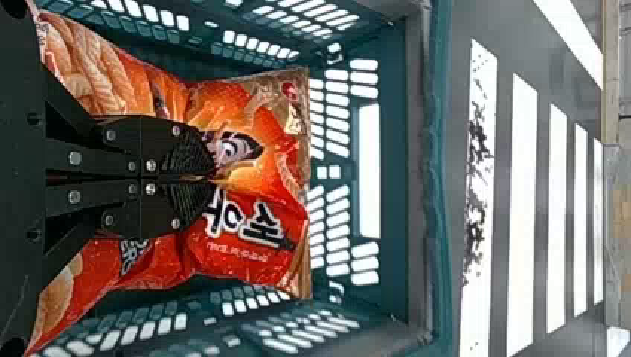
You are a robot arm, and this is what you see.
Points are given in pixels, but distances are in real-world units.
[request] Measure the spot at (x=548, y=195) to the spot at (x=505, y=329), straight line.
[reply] 1.46 metres
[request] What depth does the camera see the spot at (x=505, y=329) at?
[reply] 2.42 metres
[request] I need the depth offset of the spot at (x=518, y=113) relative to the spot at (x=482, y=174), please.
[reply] 0.43 metres
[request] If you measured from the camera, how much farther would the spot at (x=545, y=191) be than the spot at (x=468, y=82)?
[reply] 0.94 metres
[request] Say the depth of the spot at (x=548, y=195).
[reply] 3.11 metres
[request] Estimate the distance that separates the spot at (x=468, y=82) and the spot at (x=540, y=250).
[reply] 1.88 metres
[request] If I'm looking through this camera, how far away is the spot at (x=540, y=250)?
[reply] 2.95 metres
